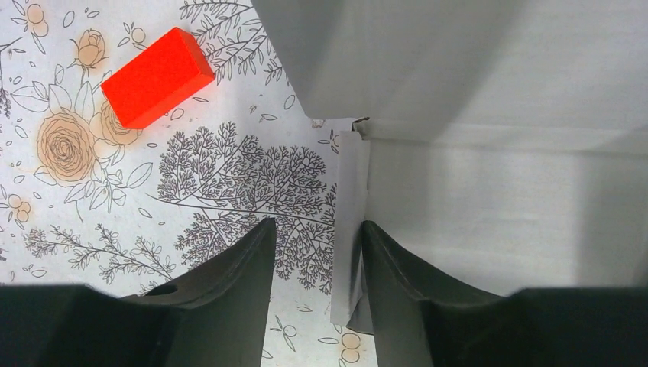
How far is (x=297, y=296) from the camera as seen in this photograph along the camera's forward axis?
16.6 cm

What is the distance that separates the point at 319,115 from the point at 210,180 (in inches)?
2.56

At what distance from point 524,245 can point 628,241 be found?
0.04 metres

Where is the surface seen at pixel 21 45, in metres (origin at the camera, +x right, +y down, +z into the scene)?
(-0.167, -0.078, 0.179)

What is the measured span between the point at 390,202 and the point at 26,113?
208 millimetres

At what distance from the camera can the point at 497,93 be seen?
0.13 m

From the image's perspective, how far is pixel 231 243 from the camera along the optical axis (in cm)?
16.9

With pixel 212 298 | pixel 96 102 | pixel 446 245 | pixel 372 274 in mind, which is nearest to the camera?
pixel 212 298

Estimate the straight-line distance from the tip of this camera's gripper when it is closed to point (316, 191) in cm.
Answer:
1.8

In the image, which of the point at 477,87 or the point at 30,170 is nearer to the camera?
the point at 477,87

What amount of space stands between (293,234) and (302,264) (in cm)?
1.6

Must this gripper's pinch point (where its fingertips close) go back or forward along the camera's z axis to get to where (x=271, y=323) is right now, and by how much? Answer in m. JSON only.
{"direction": "forward", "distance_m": 0.022}

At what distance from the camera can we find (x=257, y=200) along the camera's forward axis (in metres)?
0.16

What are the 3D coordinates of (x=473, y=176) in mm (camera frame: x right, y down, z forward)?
(63, -5, 140)

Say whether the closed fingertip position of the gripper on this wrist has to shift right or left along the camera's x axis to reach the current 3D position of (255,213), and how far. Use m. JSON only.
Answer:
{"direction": "left", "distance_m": 0.033}

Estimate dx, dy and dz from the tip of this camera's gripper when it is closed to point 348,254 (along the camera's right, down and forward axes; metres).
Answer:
(0.012, 0.010, -0.008)

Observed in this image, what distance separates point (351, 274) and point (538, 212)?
83 millimetres

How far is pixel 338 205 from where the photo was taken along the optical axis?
0.464ft

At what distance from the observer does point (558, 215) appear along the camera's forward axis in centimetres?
13.5

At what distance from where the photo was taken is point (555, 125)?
0.13 m

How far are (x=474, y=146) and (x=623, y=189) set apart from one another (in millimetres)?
60

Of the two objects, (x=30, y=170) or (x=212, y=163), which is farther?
(x=30, y=170)

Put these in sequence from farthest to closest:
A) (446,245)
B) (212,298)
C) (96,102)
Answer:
(96,102), (446,245), (212,298)

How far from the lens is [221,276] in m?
0.09

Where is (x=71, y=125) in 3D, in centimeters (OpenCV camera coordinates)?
(-14.1, -3.4, 18.0)

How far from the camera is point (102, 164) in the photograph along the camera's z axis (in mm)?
179

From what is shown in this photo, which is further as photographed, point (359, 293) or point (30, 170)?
point (30, 170)
